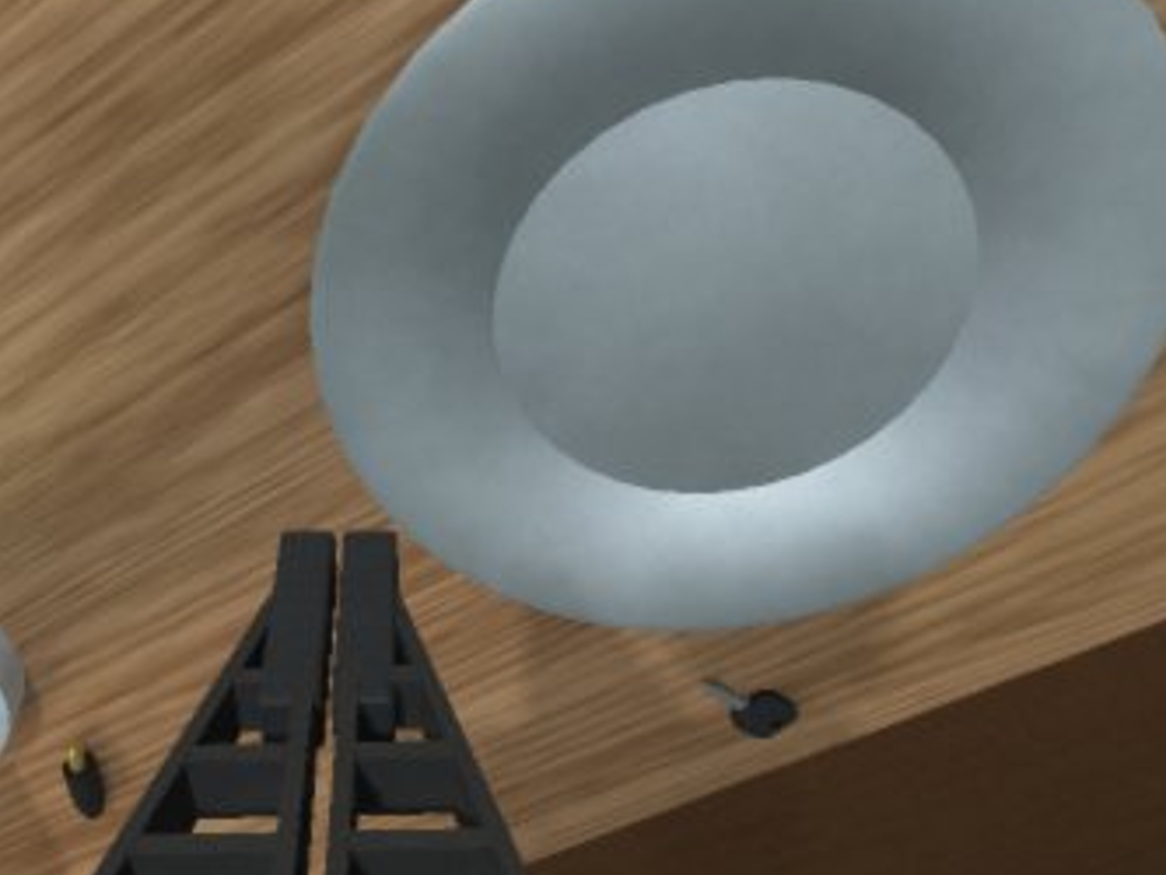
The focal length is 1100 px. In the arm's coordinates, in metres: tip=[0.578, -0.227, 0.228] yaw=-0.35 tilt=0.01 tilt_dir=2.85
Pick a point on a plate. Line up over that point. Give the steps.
Plate: pixel (758, 246)
Going straight down, the gripper lands at: (376, 144)
Gap right in the picture ≈ 0.093 m
Gap up in the picture ≈ -0.031 m
Picture right, in the arm's axes = (cos(yaw), sin(yaw)) = (cos(-0.35), sin(-0.35)) = (0.939, -0.343)
Picture up, in the arm's axes = (-sin(yaw), cos(yaw)) = (0.343, 0.939)
Move = gap right * picture right + gap up * picture up = 0.093 * (0.939, -0.343) + (-0.031) * (0.343, 0.939) = (0.077, -0.061) m
New position = tip + move = (0.578, -0.227) + (0.077, -0.061) = (0.655, -0.288) m
Length of the move = sqrt(0.077^2 + (-0.061)^2) = 0.098 m
Lined up already (within 0.02 m)? 0.098 >= 0.02, so no
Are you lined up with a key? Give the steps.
Key: pixel (754, 708)
Going straight down, the gripper lands at: (376, 144)
Gap right in the picture ≈ 0.124 m
Gap up in the picture ≈ -0.210 m
Picture right, in the arm's axes = (cos(yaw), sin(yaw)) = (cos(-0.35), sin(-0.35)) = (0.939, -0.343)
Picture up, in the arm's axes = (-sin(yaw), cos(yaw)) = (0.343, 0.939)
Move = gap right * picture right + gap up * picture up = 0.124 * (0.939, -0.343) + (-0.210) * (0.343, 0.939) = (0.044, -0.240) m
New position = tip + move = (0.578, -0.227) + (0.044, -0.240) = (0.622, -0.467) m
Length of the move = sqrt(0.044^2 + (-0.240)^2) = 0.244 m
Lined up (within 0.02 m)? 0.244 >= 0.02, so no
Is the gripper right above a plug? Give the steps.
Plug: pixel (85, 782)
Going straight down, the gripper lands at: (376, 144)
Gap right in the picture ≈ -0.109 m
Gap up in the picture ≈ -0.238 m
Picture right, in the arm's axes = (cos(yaw), sin(yaw)) = (cos(-0.35), sin(-0.35)) = (0.939, -0.343)
Picture up, in the arm's axes = (-sin(yaw), cos(yaw)) = (0.343, 0.939)
Move = gap right * picture right + gap up * picture up = -0.109 * (0.939, -0.343) + (-0.238) * (0.343, 0.939) = (-0.184, -0.186) m
New position = tip + move = (0.578, -0.227) + (-0.184, -0.186) = (0.394, -0.413) m
Length of the move = sqrt((-0.184)^2 + (-0.186)^2) = 0.262 m
Lined up (within 0.02 m)? 0.262 >= 0.02, so no
